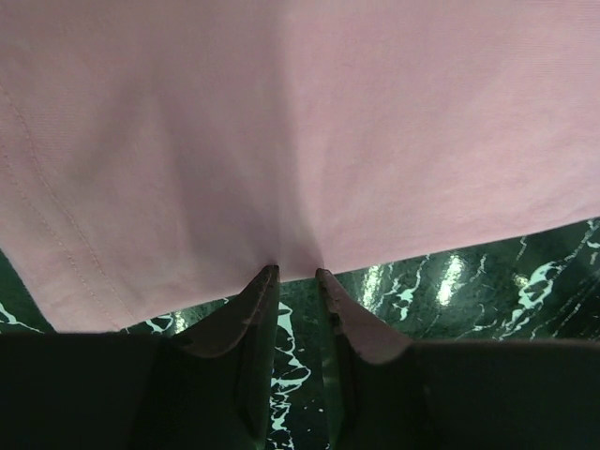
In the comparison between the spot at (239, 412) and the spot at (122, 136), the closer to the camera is the spot at (239, 412).
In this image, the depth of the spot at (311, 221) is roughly 5.6 in.
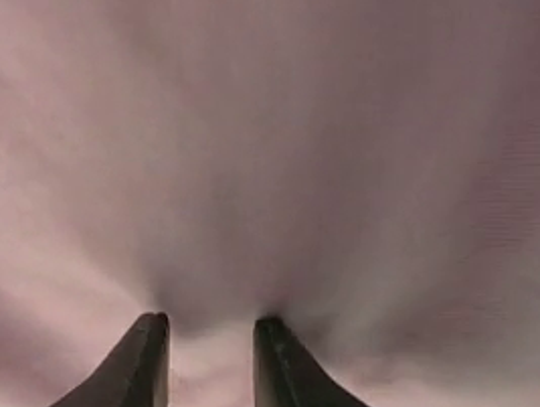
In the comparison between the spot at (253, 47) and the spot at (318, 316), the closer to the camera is the spot at (253, 47).
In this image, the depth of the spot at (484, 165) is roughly 4.4 in.
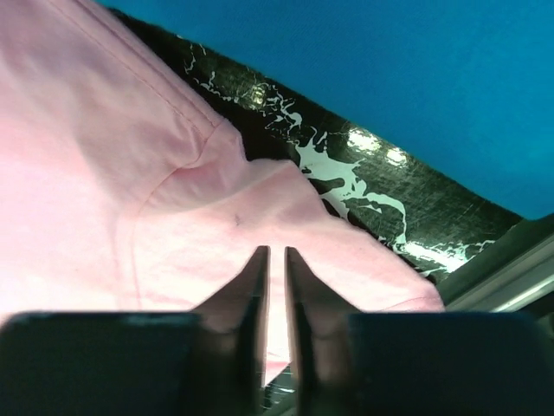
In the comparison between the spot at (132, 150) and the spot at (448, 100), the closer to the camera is the spot at (448, 100).
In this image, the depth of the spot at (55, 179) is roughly 6.4 in.
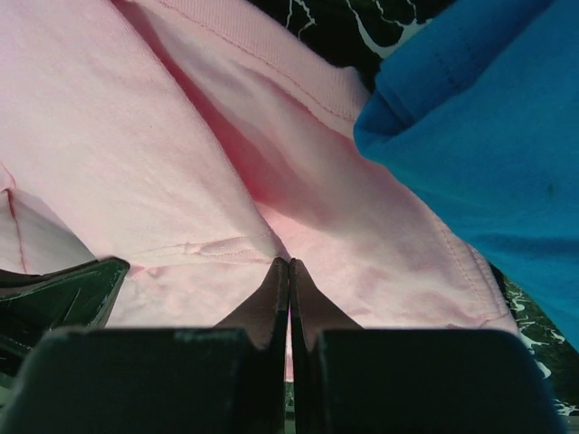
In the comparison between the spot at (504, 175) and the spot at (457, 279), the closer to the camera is the spot at (504, 175).
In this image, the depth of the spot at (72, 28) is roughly 5.1 in.
